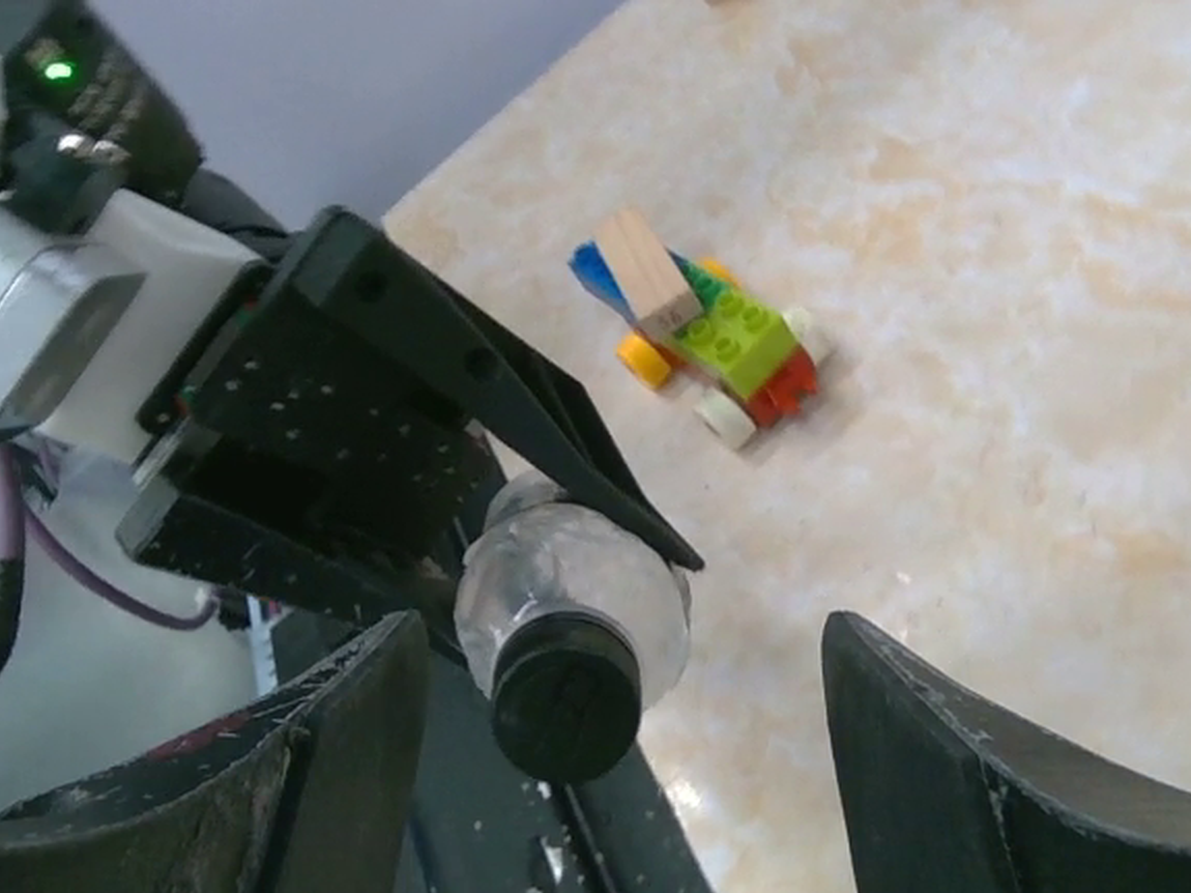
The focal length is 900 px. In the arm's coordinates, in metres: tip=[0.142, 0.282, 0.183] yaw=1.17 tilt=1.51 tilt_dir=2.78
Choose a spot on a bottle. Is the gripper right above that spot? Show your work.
Bottle: at (574, 601)
Going straight down, the gripper lands at: (899, 865)
Error right in the picture ≈ -0.027 m
Error up in the picture ≈ 0.025 m
Picture right, in the arm's axes = (cos(yaw), sin(yaw)) = (cos(1.17), sin(1.17)) = (0.390, 0.921)
Picture up, in the arm's axes = (-sin(yaw), cos(yaw)) = (-0.921, 0.390)
Move = error right × picture right + error up × picture up = -0.027 × (0.390, 0.921) + 0.025 × (-0.921, 0.390) = (-0.034, -0.015) m
Goal = tip + move = (0.142, 0.282) + (-0.034, -0.015) = (0.108, 0.267) m
Distance to move = √((-0.034)² + (-0.015)²) = 0.037 m
Lined up (within 0.02 m)? 0.037 ≥ 0.02, so no
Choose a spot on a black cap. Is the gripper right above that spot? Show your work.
Black cap: at (568, 703)
Going straight down, the gripper lands at: (899, 865)
Error right in the picture ≈ -0.023 m
Error up in the picture ≈ -0.001 m
Picture right, in the arm's axes = (cos(yaw), sin(yaw)) = (cos(1.17), sin(1.17)) = (0.390, 0.921)
Picture up, in the arm's axes = (-sin(yaw), cos(yaw)) = (-0.921, 0.390)
Move = error right × picture right + error up × picture up = -0.023 × (0.390, 0.921) + (-0.001) × (-0.921, 0.390) = (-0.008, -0.022) m
Goal = tip + move = (0.142, 0.282) + (-0.008, -0.022) = (0.134, 0.260) m
Distance to move = √((-0.008)² + (-0.022)²) = 0.023 m
Lined up (within 0.02 m)? 0.023 ≥ 0.02, so no
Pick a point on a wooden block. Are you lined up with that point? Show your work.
Wooden block: at (665, 305)
Going straight down, the gripper lands at: (899, 865)
Error right in the picture ≈ -0.040 m
Error up in the picture ≈ 0.197 m
Picture right, in the arm's axes = (cos(yaw), sin(yaw)) = (cos(1.17), sin(1.17)) = (0.390, 0.921)
Picture up, in the arm's axes = (-sin(yaw), cos(yaw)) = (-0.921, 0.390)
Move = error right × picture right + error up × picture up = -0.040 × (0.390, 0.921) + 0.197 × (-0.921, 0.390) = (-0.197, 0.040) m
Goal = tip + move = (0.142, 0.282) + (-0.197, 0.040) = (-0.055, 0.322) m
Distance to move = √((-0.197)² + 0.040²) = 0.201 m
Lined up (within 0.02 m)? 0.201 ≥ 0.02, so no
